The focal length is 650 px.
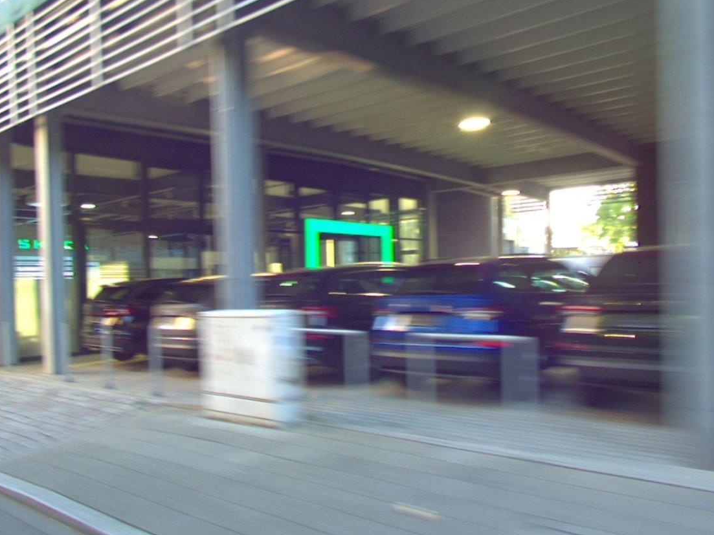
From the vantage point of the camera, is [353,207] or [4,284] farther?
[353,207]

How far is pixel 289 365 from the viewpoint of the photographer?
6.21m

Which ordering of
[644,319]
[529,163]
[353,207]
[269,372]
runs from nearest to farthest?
[644,319] → [269,372] → [529,163] → [353,207]

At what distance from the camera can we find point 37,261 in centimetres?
1358

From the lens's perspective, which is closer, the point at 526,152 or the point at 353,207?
the point at 526,152

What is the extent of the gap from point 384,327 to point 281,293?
1812 millimetres

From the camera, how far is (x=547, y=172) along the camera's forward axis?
21436 millimetres

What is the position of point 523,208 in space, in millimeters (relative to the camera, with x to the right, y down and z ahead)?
(7189, -2456, 28300)

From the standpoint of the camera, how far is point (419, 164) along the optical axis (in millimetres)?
20059

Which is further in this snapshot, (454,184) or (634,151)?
(454,184)

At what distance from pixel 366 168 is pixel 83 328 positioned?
11743 mm

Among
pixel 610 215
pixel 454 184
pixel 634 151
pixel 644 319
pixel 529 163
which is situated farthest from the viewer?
pixel 610 215

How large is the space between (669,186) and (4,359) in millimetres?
17805

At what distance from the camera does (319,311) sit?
8408mm

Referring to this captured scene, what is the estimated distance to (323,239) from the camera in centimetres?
2045

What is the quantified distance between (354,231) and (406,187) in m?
4.12

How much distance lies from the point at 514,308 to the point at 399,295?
129cm

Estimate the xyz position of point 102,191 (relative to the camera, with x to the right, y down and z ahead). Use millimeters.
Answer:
(-9149, -2656, 23070)

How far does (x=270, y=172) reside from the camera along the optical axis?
742 inches

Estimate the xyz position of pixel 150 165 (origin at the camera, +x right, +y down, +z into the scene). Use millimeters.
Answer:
(-5077, -2433, 15812)

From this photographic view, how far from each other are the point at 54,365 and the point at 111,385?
2.65 metres

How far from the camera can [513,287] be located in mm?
7080

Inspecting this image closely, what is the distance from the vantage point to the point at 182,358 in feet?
33.6
